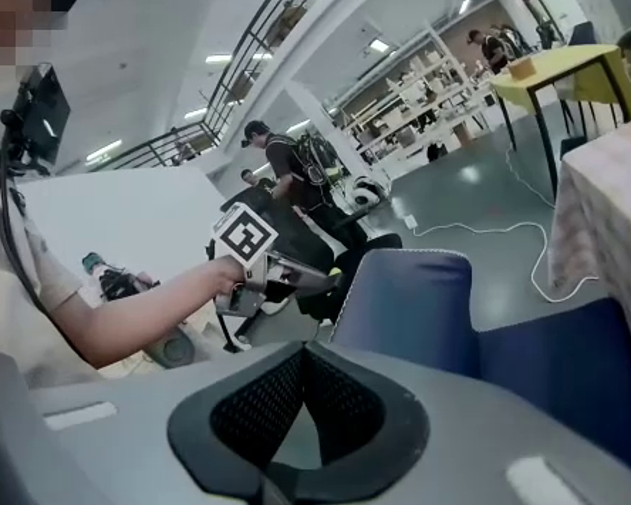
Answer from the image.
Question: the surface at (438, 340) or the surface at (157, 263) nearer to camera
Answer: surface at (438, 340)

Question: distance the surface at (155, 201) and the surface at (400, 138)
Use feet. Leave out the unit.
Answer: 12.7

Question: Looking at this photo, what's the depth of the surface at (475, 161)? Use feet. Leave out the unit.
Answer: 7.0

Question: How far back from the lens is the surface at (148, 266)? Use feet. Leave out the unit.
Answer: 6.4

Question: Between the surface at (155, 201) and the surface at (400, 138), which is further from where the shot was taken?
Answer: surface at (400, 138)

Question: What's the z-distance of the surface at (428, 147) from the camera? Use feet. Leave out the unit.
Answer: 10.4

